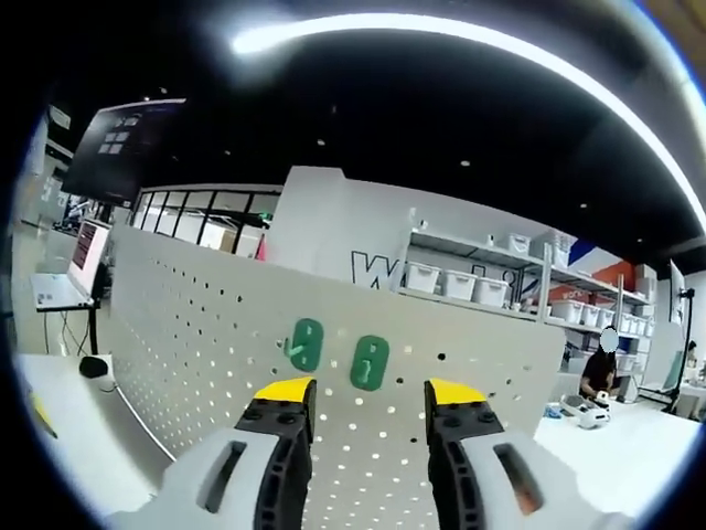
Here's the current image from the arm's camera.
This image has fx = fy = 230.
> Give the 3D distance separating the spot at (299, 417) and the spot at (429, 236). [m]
Approximately 2.138 meters.
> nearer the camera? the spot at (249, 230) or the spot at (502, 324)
The spot at (502, 324) sits closer.
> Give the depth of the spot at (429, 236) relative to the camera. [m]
About 2.080 meters.
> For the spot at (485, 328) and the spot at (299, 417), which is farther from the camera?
Looks like the spot at (485, 328).
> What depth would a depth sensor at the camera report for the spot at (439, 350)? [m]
0.160 meters or so.
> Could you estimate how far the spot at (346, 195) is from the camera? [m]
Maybe 2.787 meters.
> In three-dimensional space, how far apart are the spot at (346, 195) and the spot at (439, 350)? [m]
I get 2.816 meters.
